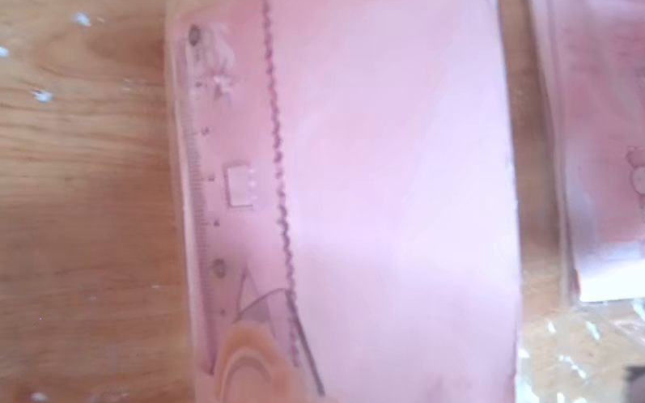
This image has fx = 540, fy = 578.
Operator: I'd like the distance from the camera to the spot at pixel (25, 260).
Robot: It's about 15.4 cm away.
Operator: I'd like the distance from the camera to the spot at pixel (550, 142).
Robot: It's about 23.6 cm away.
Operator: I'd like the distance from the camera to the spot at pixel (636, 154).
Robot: It's about 24.2 cm away.
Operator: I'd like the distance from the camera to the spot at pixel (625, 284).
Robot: It's about 22.7 cm away.
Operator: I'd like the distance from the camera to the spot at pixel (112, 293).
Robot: It's about 15.9 cm away.
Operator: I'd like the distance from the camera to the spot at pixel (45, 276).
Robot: It's about 15.4 cm away.
